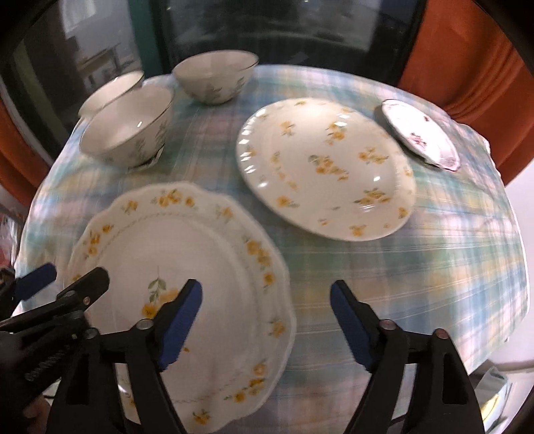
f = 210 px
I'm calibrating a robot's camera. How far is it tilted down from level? About 63 deg.
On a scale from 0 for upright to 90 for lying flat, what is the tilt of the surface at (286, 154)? About 72 deg.
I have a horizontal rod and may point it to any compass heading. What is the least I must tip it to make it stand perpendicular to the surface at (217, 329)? About 81 deg.
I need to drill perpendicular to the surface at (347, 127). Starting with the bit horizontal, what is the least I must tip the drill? About 53 deg.
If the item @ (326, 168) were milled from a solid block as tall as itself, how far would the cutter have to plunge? About 1 inch.
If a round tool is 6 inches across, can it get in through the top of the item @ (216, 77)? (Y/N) N.
